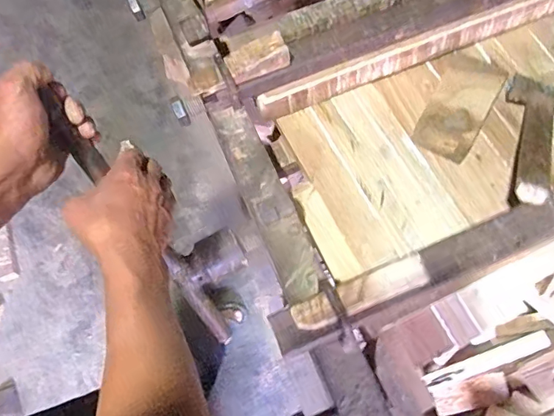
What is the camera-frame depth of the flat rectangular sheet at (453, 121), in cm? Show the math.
Edge pixels: (487, 69), (441, 157)
Actual span parallel to the image plane ≈ 15.1 cm
Span in the image = √((487 - 441)² + (157 - 69)²) = 99 px
Focal length ≈ 470 px
Distance from the camera = focal length · actual span / span in the image = 470 · 15.1 / 99 = 71.7 cm
